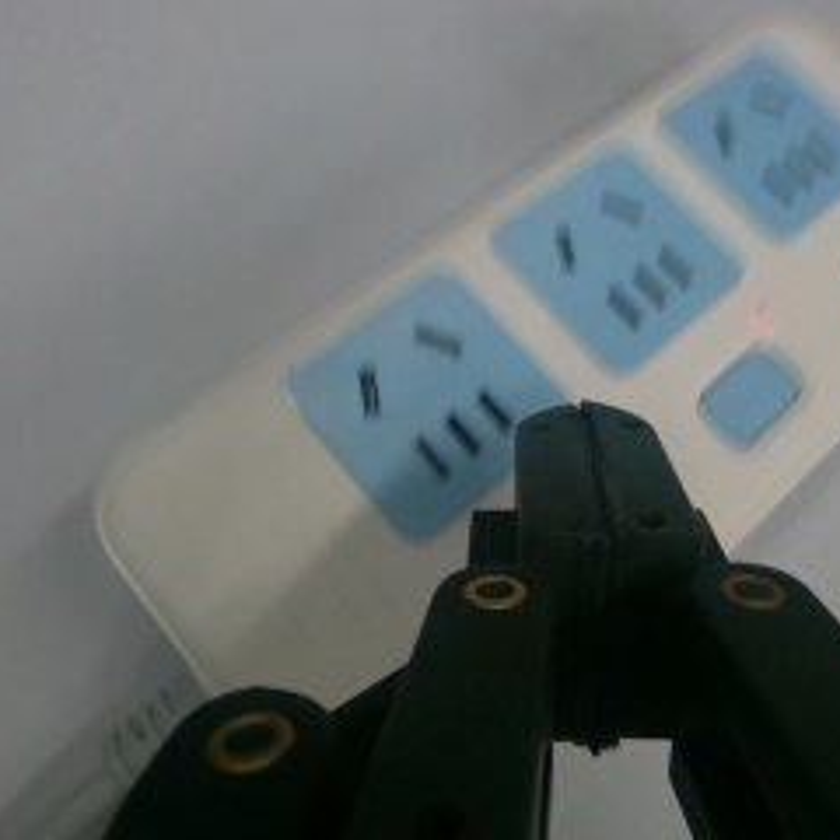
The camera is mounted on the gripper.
Estimate how far from the lens the blue switch buttons is. In inches, please. Answer in JSON. Answer: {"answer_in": 5.0}
What's the actual width across one of the blue switch buttons in inches? Answer in JSON. Answer: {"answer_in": 0.5}
